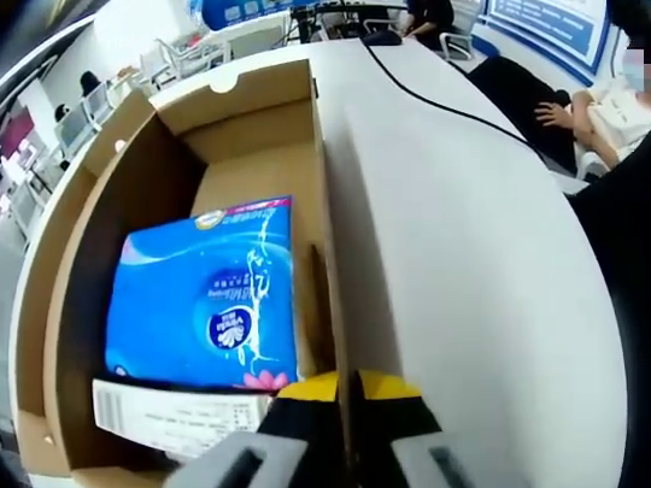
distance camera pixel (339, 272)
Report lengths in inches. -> 6.8 inches
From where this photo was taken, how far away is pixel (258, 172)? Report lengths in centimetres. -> 23.1 centimetres
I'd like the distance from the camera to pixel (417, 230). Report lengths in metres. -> 0.182 metres
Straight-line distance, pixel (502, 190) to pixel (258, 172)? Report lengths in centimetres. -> 23.3 centimetres
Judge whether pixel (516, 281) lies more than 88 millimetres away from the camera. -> Yes
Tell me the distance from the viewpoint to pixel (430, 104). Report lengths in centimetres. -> 27.6 centimetres
